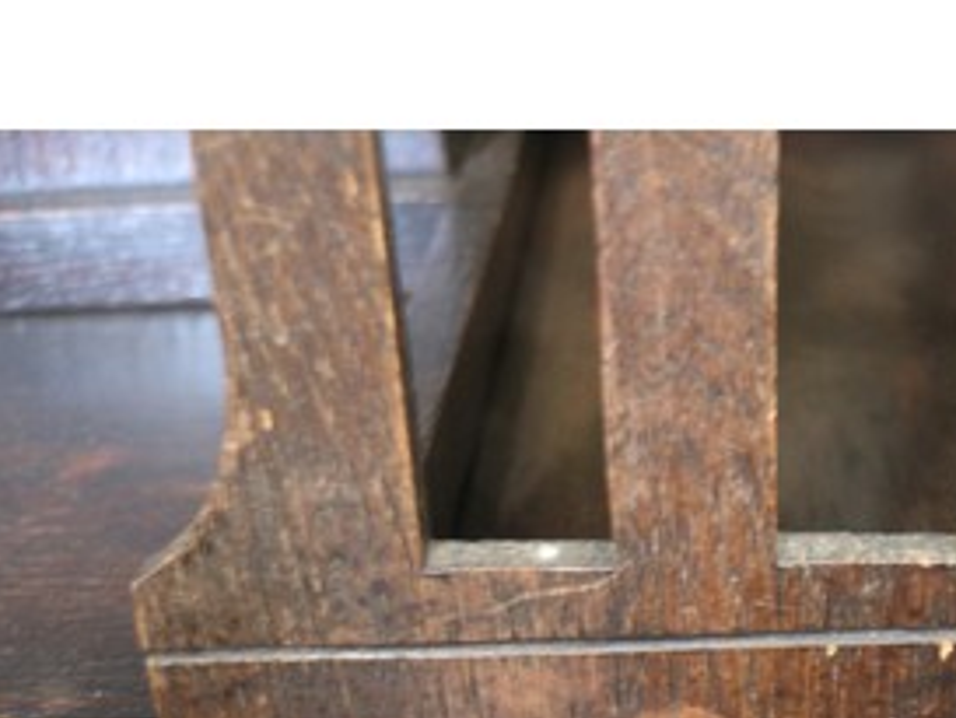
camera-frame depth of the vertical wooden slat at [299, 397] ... 17 inches
